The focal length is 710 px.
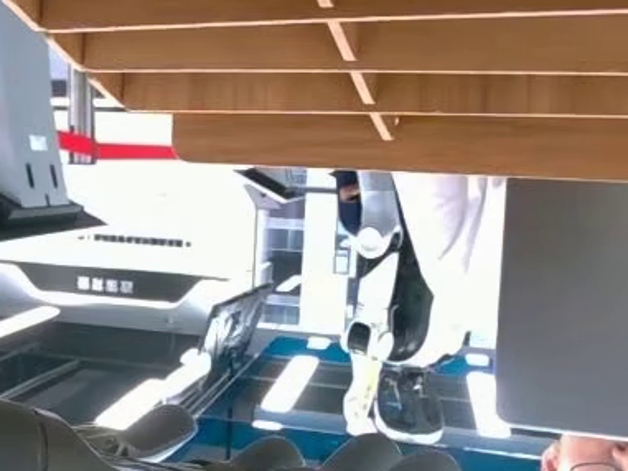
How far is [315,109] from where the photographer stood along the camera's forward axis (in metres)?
0.268

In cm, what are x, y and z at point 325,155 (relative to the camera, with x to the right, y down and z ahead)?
(0.4, -3.2, 29.3)

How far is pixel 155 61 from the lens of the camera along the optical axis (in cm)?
25.7

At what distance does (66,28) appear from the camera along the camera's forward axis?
24.2 cm

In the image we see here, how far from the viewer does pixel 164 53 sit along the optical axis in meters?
0.256

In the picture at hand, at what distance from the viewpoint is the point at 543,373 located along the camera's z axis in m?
0.312

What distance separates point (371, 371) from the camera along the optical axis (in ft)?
7.453

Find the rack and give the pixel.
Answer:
(431, 30)

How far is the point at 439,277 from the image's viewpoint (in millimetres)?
921

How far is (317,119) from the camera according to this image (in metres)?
0.290
